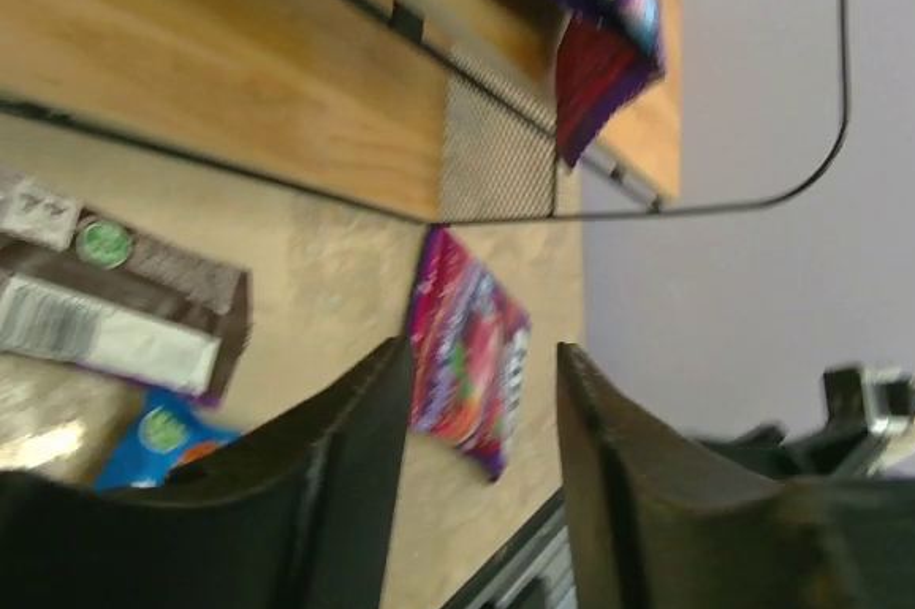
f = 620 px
<question>Moving the brown packet @ (100, 295) away from the photo's centre by pulling: which side is the puller on, left or right?</question>
<answer>left</answer>
<question>If you stood in front of the camera looking at it, would the brown packet @ (100, 295) be on your right?</question>
<answer>yes</answer>
<question>With sorted(objs, key=lambda o: o.x), would the blue packet @ (167, 437) appear before or after a detection at the image's centre column?</question>
<answer>before</answer>
